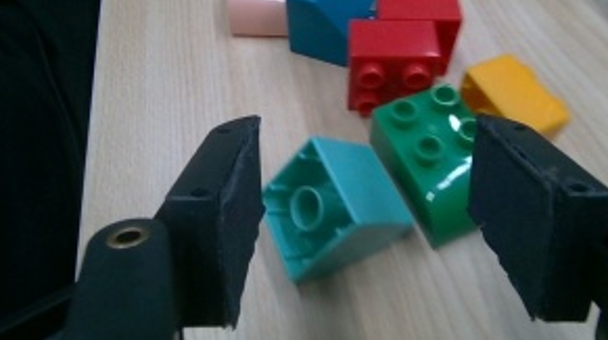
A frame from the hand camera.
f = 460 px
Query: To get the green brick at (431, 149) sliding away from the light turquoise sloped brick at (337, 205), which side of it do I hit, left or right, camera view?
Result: left
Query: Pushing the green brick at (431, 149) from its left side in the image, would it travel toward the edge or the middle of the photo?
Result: the edge
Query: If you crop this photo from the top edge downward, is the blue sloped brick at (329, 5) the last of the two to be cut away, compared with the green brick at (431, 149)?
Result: no
